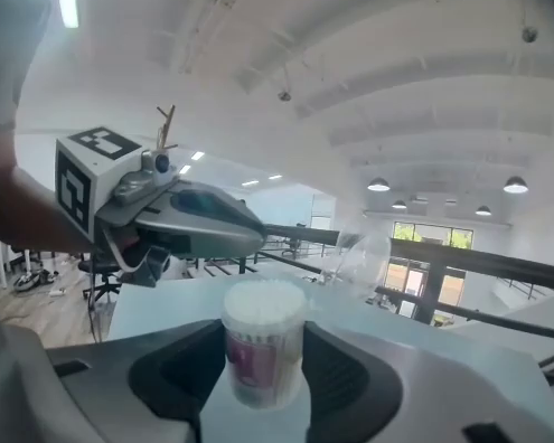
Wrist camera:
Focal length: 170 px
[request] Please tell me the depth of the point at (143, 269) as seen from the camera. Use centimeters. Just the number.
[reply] 14.1
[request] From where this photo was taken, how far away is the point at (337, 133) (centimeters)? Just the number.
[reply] 425.1
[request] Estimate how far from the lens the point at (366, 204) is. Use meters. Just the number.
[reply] 6.279
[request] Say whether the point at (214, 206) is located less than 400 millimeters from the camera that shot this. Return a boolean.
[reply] True
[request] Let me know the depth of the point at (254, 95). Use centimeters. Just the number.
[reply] 304.2
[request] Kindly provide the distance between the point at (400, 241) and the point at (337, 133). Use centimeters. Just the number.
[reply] 450.5
